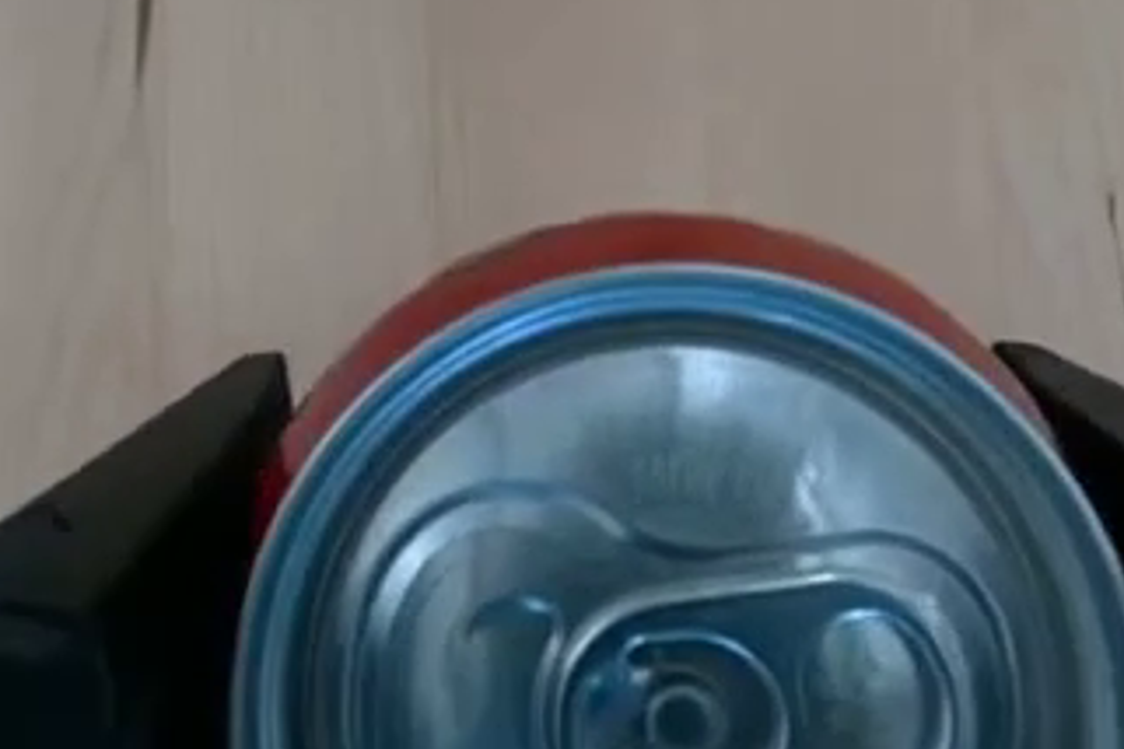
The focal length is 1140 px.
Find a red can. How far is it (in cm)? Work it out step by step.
Location: (688, 607)
Endpoints: (257, 563), (1115, 563)
Apparent size = 1115 − 257 = 858 px
Real size ≈ 5.7 cm
Distance = focal length × real size / apparent size = 1140 × 5.7 / 858 = 7.6 cm
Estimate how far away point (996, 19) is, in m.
0.19
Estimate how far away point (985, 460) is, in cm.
7.5
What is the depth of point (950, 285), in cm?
18.7
